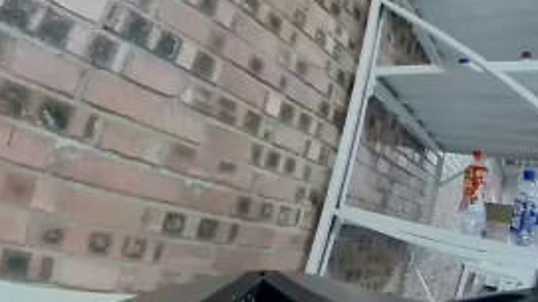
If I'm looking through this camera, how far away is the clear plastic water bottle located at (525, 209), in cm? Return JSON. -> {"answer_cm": 62.2}
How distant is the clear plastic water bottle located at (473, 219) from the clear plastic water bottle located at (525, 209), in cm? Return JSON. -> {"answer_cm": 17.0}
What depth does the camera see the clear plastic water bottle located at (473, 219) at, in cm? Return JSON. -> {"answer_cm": 63.1}
